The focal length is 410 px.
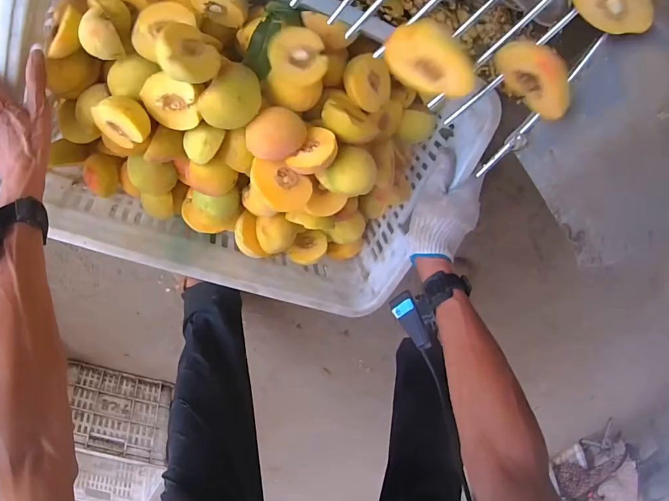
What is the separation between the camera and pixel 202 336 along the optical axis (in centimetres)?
65.4

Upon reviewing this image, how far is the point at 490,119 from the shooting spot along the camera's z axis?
1.438 ft

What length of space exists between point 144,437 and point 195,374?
1.533 feet

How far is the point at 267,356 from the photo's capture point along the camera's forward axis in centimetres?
125.7

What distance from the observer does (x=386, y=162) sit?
488 mm

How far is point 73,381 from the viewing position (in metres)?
0.86

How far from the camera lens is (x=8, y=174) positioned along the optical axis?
28.1 cm

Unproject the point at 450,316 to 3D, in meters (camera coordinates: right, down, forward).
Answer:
(0.128, 0.069, 0.425)

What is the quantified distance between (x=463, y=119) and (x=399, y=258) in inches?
7.90

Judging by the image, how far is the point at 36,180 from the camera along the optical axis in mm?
292

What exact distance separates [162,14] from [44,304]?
276mm

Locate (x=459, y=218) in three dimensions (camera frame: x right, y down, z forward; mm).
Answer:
(149, -36, 461)

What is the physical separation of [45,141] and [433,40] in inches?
13.60

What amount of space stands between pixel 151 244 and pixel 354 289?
0.29m

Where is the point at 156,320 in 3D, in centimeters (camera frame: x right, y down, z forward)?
(-41.1, 17.0, 87.7)

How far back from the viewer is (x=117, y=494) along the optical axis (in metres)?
1.03

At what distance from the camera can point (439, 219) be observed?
0.46 metres

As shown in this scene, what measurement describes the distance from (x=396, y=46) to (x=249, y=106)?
15.5 centimetres
